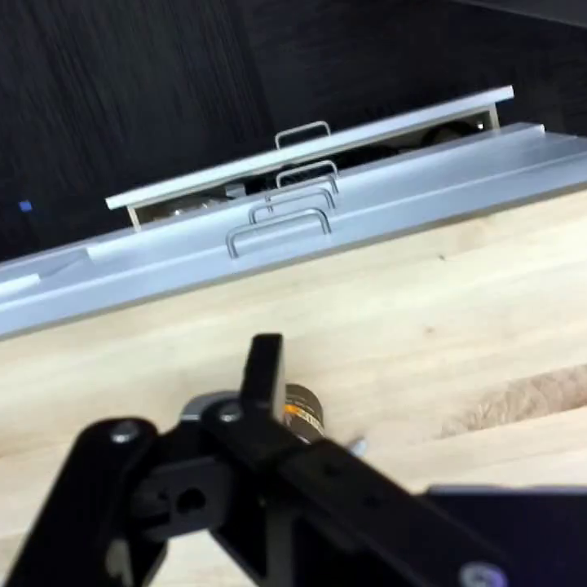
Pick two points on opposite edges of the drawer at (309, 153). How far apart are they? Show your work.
Physical size ≈ 75.3 cm
Opposite edges: (108, 205), (495, 106)
Size in pixels = sqrt((495 - 108)^2 + (205 - 106)^2) = 399 px
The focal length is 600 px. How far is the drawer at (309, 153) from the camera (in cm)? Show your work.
Distance = focal length * physical size / size in pixels = 600 * 75.3 / 399 = 113.2 cm
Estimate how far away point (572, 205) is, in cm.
48.1
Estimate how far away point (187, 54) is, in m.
1.32
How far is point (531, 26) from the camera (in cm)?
126.6
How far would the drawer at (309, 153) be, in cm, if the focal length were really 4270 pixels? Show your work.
Distance = focal length * physical size / size in pixels = 4270 * 75.3 / 399 = 805.8 cm
